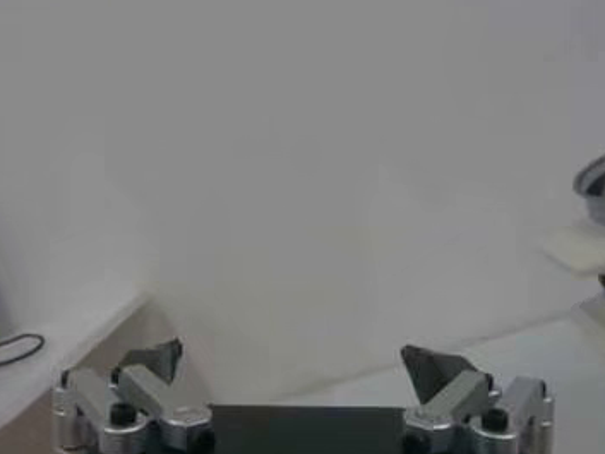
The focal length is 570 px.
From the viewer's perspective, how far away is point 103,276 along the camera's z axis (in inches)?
31.16

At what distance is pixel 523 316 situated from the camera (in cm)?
72.7

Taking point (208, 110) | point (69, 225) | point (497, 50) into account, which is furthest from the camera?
point (69, 225)

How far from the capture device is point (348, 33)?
2.239 ft

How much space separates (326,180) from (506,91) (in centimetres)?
23.8

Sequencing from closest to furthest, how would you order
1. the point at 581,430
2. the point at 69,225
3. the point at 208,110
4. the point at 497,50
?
the point at 581,430 < the point at 497,50 < the point at 208,110 < the point at 69,225

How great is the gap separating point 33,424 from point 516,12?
0.878 m

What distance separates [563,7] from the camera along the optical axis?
0.646 metres

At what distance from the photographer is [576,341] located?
0.655 metres

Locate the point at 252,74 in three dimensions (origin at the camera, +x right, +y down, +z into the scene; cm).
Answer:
(-6.4, -19.3, 70.7)

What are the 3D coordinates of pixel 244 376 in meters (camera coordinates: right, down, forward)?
(-0.083, 0.209, 0.794)

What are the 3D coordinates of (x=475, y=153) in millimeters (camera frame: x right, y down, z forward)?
(209, -89, 694)

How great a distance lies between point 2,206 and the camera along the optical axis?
79.0 centimetres

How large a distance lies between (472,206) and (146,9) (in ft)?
1.582

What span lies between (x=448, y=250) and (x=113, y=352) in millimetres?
491

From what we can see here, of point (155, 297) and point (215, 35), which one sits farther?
point (155, 297)

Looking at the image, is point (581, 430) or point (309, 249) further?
point (309, 249)

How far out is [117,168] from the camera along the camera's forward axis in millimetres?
756

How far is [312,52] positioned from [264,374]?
43.6 centimetres

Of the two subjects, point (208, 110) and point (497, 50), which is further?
point (208, 110)

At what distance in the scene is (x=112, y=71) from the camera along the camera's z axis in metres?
0.730

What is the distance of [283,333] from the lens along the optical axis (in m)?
0.773

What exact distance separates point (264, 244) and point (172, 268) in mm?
137
